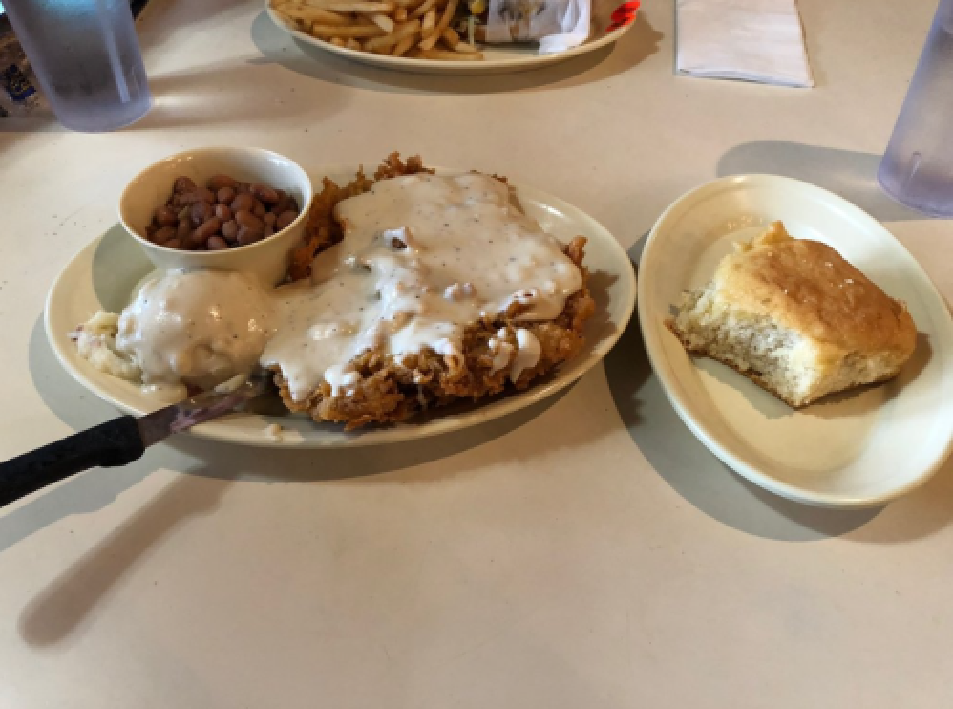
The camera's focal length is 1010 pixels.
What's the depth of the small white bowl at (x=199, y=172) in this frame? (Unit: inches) About 20.5 in.
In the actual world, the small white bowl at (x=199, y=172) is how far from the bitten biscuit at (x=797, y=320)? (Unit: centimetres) I'd say 30.8 cm.
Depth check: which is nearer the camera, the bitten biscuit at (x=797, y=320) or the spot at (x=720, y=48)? The bitten biscuit at (x=797, y=320), it seems.
